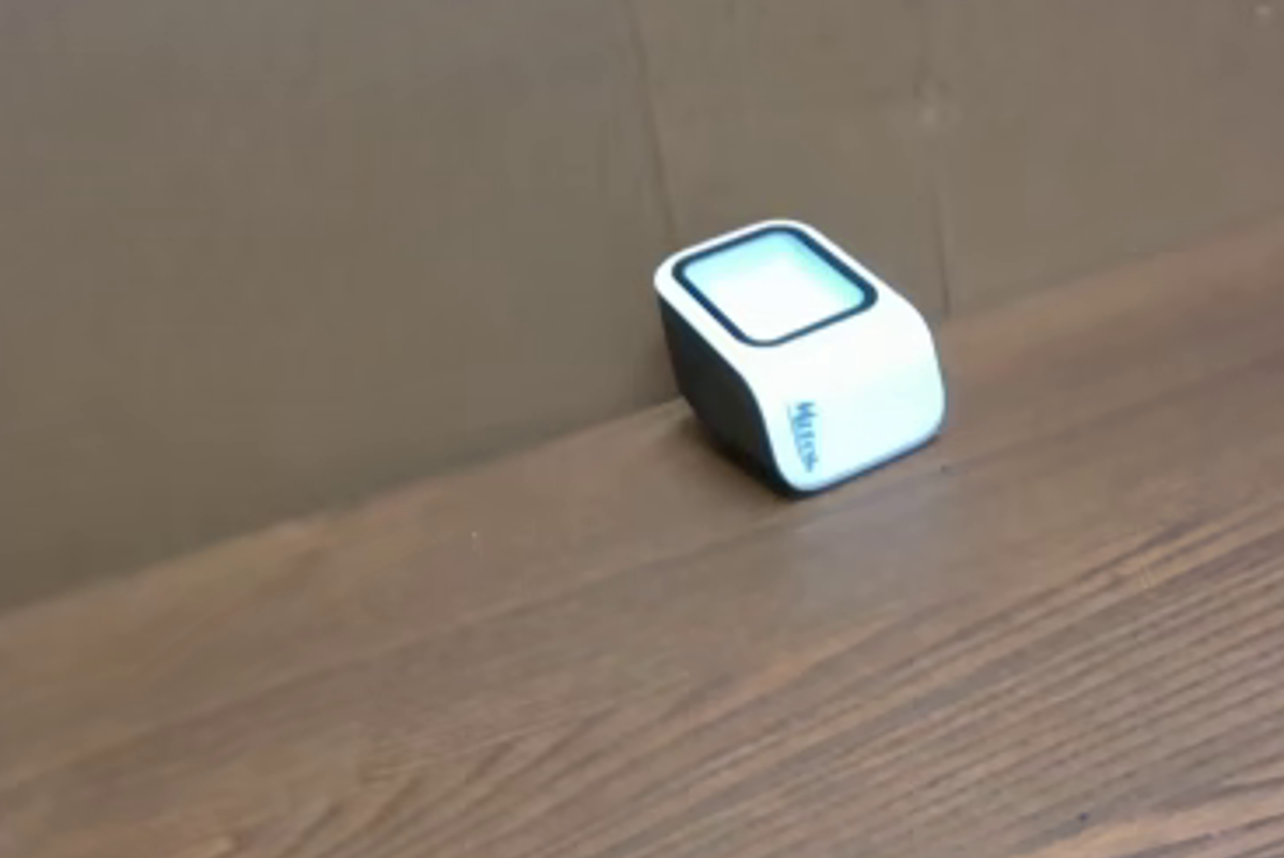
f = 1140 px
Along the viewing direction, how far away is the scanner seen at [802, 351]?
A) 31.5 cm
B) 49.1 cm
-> B
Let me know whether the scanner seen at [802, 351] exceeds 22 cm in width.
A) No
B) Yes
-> A
